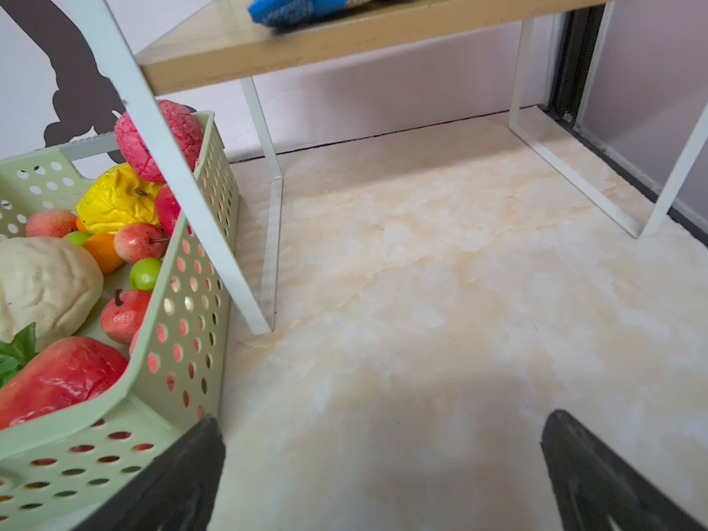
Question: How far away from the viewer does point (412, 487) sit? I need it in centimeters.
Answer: 16.2

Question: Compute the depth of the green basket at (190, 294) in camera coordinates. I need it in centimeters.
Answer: 19.6

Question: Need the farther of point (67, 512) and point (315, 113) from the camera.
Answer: point (315, 113)

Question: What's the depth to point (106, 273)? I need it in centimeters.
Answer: 30.9

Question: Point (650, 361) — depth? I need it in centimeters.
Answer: 17.4

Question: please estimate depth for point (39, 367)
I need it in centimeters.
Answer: 19.1

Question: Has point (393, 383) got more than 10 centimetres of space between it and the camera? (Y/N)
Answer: Y

